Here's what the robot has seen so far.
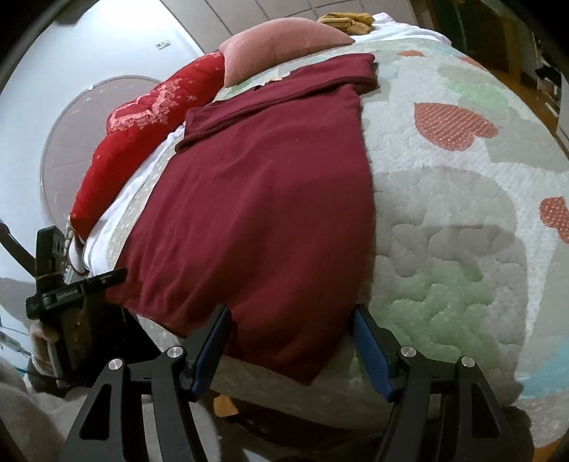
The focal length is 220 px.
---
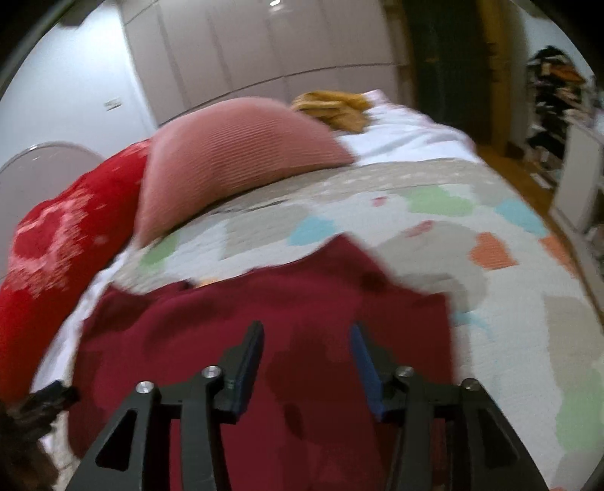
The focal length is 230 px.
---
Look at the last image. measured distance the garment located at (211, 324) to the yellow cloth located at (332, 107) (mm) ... 611
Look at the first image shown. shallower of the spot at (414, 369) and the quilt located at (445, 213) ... spot at (414, 369)
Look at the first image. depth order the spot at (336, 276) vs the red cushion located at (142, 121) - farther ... red cushion located at (142, 121)
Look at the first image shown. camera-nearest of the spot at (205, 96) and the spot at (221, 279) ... spot at (221, 279)
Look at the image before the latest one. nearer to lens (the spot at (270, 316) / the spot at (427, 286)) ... spot at (427, 286)
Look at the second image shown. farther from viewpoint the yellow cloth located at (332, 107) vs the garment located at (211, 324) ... yellow cloth
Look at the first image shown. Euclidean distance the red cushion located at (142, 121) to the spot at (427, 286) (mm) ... 768
